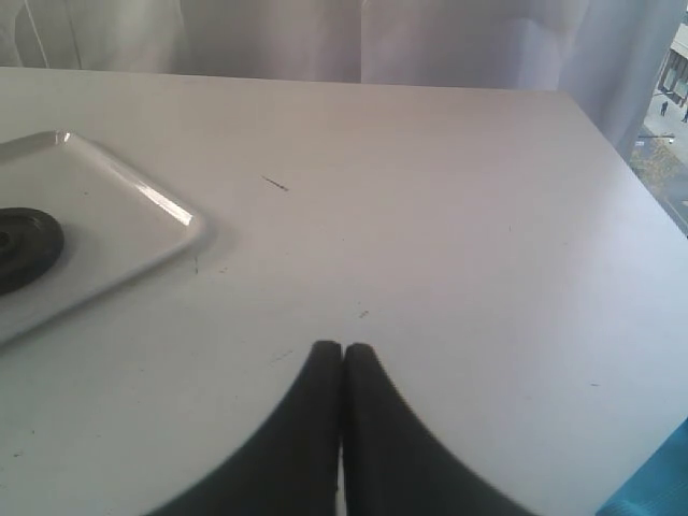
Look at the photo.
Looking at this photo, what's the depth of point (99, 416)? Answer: ~283 mm
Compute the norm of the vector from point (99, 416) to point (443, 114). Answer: ~461 mm
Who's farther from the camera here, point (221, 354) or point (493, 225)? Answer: point (493, 225)
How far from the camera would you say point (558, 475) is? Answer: ~257 mm
